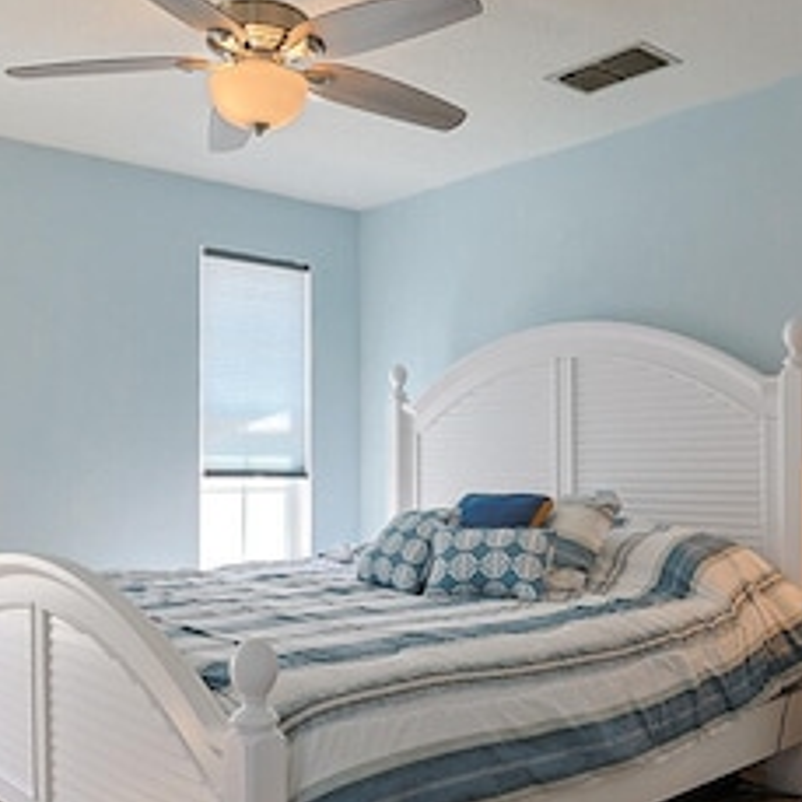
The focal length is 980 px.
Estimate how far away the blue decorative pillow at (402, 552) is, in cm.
343.3
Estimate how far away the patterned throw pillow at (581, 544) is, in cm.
335.2
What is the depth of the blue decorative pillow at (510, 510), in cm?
354.5
